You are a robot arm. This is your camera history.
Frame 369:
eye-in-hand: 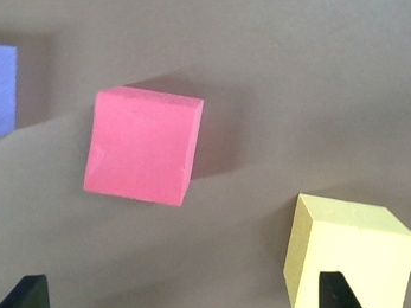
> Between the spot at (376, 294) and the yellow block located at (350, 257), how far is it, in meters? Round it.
Approximately 0.03 meters.
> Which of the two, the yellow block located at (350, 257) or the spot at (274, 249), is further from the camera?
Probably the spot at (274, 249).
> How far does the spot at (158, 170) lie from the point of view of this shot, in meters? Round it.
Around 0.27 meters.
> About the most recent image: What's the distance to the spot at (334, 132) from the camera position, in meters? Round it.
About 0.32 meters from the camera.
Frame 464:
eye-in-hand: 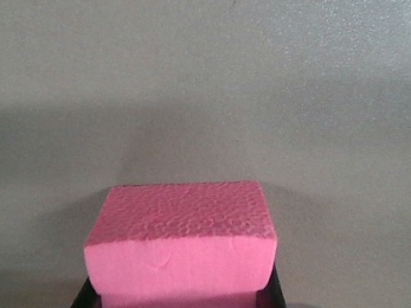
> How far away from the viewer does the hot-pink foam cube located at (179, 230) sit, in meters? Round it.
Around 0.14 meters.
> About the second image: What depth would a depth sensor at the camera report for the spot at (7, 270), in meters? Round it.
Roughly 0.20 meters.
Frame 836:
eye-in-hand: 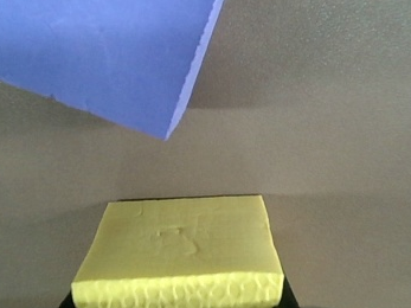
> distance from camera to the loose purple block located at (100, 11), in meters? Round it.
I'd estimate 0.11 meters.
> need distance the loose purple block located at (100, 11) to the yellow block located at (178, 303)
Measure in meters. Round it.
Close to 0.08 meters.
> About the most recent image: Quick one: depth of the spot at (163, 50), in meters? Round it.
Roughly 0.11 meters from the viewpoint.
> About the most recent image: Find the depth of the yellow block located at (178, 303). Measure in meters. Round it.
Estimated at 0.13 meters.
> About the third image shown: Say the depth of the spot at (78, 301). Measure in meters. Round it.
Its depth is about 0.13 meters.
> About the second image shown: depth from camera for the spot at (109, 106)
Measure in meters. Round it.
Estimated at 0.18 meters.
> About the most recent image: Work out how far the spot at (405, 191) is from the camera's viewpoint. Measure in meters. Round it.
The spot at (405, 191) sits about 0.18 meters away.
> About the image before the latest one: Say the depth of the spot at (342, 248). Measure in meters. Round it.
Approximately 0.19 meters.
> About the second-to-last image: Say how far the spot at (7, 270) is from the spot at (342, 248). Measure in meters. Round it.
It's about 0.14 meters.
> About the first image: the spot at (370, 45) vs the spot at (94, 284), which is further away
The spot at (94, 284) lies farther out.
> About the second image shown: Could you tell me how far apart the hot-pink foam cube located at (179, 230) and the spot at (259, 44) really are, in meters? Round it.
I get 0.08 meters.
